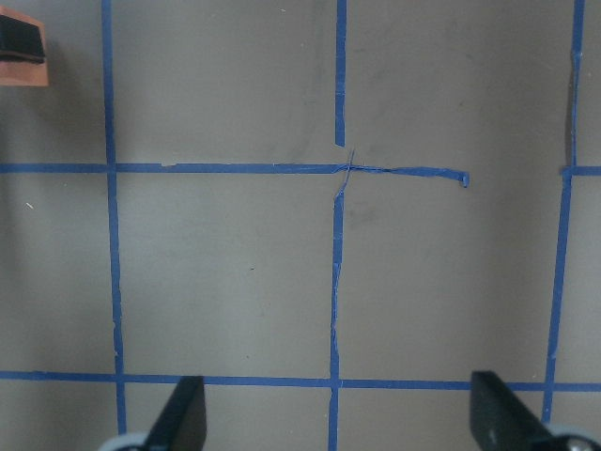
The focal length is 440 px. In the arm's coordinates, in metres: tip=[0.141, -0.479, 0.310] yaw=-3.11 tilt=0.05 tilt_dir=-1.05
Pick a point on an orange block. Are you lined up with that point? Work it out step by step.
Orange block: pixel (15, 74)
Where the gripper would land: (323, 263)
Offset right in the picture ≈ -0.269 m
Offset up in the picture ≈ 0.185 m
Picture right, in the arm's axes = (cos(yaw), sin(yaw)) = (cos(-3.11), sin(-3.11)) = (-1.000, -0.032)
Picture up, in the arm's axes = (-sin(yaw), cos(yaw)) = (0.032, -1.000)
Move = offset right × picture right + offset up × picture up = -0.269 × (-1.000, -0.032) + 0.185 × (0.032, -1.000) = (0.275, -0.176) m
Target = tip + move = (0.141, -0.479) + (0.275, -0.176) = (0.416, -0.655) m
Distance to move = √(0.275² + (-0.176)²) = 0.326 m
Lined up (within 0.02 m)? 0.326 ≥ 0.02, so no
